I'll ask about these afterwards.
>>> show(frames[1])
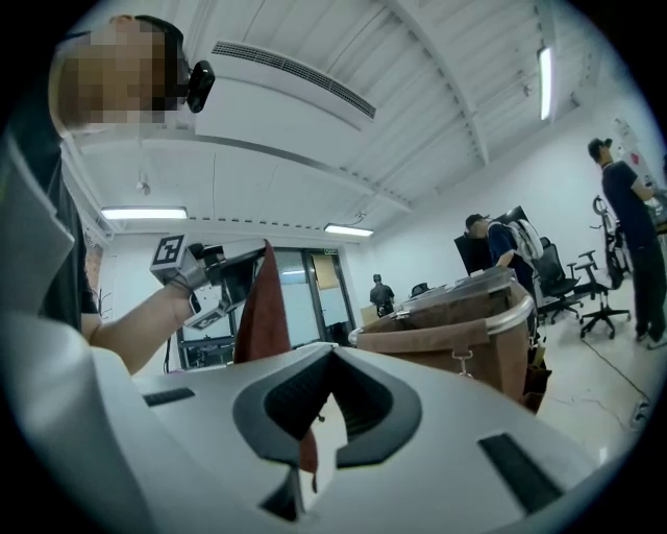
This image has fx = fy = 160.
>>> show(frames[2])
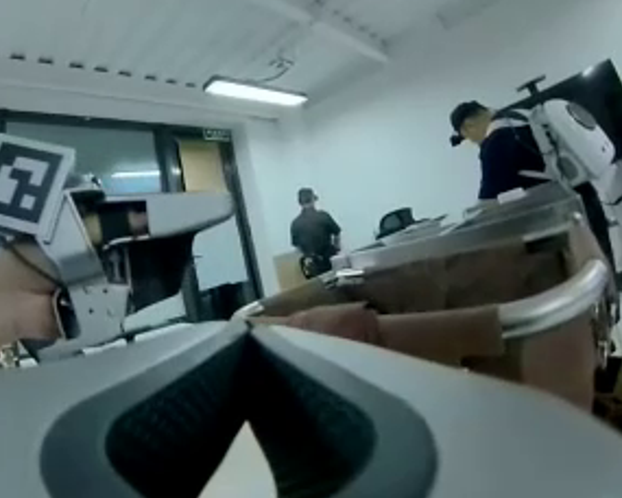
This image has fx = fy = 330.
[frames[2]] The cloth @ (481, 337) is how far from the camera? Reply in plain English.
The distance from the camera to the cloth @ (481, 337) is 0.24 m.
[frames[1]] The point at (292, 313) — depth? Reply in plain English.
The distance between the lens and the point at (292, 313) is 3.22 m.
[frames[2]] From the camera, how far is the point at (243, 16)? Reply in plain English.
Along the camera's viewing axis, the point at (243, 16) is 2.17 m out.
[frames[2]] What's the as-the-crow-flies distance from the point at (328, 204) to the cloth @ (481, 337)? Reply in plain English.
Between the point at (328, 204) and the cloth @ (481, 337), the distance is 3.85 m.
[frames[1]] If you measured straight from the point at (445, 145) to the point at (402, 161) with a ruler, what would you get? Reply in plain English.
distance from the point at (445, 145) to the point at (402, 161) is roughly 0.77 m
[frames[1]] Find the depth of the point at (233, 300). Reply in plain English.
The point at (233, 300) has a depth from the camera of 0.25 m.
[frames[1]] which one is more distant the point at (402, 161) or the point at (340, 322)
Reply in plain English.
Of the point at (402, 161) and the point at (340, 322), the more remote from the camera is the point at (340, 322).
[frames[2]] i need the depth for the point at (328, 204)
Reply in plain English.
Relative to the camera, the point at (328, 204) sits at a depth of 4.04 m.
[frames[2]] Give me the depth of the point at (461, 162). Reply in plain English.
The z-distance from the camera to the point at (461, 162) is 3.12 m.
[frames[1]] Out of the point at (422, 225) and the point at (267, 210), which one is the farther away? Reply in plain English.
Between the point at (267, 210) and the point at (422, 225), the one that lies farther from the camera is the point at (422, 225).
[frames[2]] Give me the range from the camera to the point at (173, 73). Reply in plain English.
Looking through the camera, the point at (173, 73) is about 2.68 m away.
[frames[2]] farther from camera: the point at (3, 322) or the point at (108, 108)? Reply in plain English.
Seen from the camera, of the point at (3, 322) and the point at (108, 108) the further one is the point at (108, 108).
